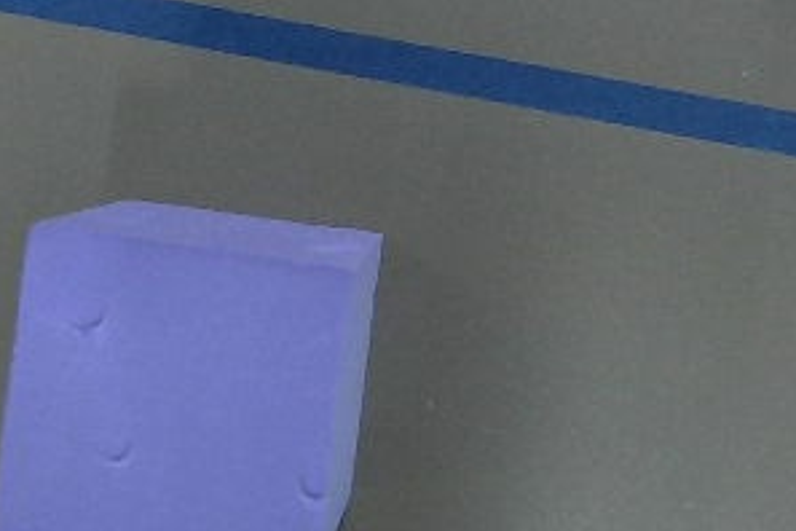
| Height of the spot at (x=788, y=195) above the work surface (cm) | 0.0 |
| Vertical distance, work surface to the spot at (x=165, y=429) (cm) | 6.0 |
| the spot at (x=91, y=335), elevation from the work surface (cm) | 5.9 |
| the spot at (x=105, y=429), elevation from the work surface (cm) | 6.0 |
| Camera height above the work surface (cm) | 28.6 |
